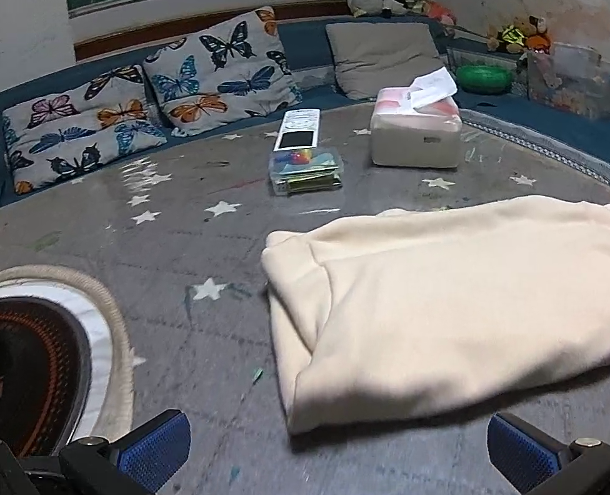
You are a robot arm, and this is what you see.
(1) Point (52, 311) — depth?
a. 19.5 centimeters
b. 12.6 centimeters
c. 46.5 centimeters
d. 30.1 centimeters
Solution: d
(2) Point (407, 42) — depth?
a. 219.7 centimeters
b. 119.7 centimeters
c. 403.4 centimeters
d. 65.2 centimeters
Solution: a
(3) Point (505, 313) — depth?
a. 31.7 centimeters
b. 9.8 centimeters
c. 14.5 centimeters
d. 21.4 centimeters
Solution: d
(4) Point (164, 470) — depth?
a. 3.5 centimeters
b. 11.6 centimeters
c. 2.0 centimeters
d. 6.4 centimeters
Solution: b
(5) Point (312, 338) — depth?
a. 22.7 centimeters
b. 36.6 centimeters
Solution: a
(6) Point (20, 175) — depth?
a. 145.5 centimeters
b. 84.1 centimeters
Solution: a
